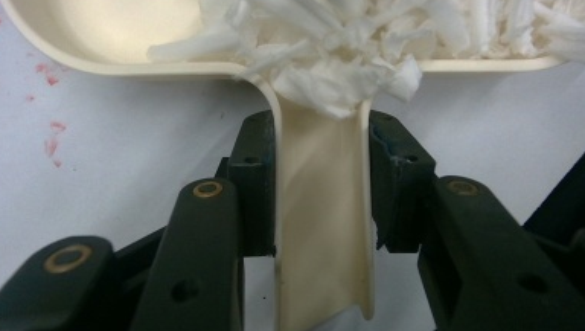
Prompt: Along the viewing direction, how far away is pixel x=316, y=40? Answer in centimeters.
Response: Estimated at 8 centimeters.

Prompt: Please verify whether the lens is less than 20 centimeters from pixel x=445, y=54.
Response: Yep

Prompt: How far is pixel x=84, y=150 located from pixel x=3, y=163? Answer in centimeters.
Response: That's roughly 3 centimeters.

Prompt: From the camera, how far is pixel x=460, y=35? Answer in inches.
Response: Looks like 3 inches.

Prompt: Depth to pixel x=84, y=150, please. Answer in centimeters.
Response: 11 centimeters or so.

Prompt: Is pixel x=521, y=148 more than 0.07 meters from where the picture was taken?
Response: Yep

